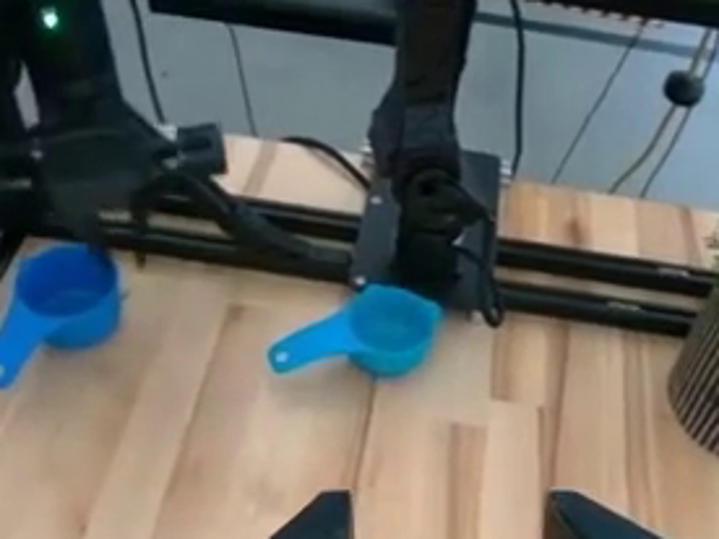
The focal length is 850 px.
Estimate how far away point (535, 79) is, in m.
2.60
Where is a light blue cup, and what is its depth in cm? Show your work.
Location: (63, 305)
Edges: (21, 267), (60, 347)
Size in pixels = √((60 - 21)² + (347 - 267)²) = 89 px
True size ≈ 7.4 cm
Distance = focal length · true size / size in pixels = 850 · 7.4 / 89 = 70.7 cm
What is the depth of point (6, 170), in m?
0.57
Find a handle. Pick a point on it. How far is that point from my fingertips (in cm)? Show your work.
Where the fingertips would meet: at (462, 522), depth ≈ 10.9 cm
Handle: at (324, 342), depth ≈ 67.2 cm
Forward = object depth - fingertip depth = 67.2 - 10.9 = 56.3 cm
Right of the fingertips ≈ -5.5 cm
Down from the fingertips ≈ -4.7 cm
Total distance = √(forward² + right² + down²) = √(56.3² + (-5.5)² + (-4.7)²) = 56.8 cm
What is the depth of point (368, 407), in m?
0.68
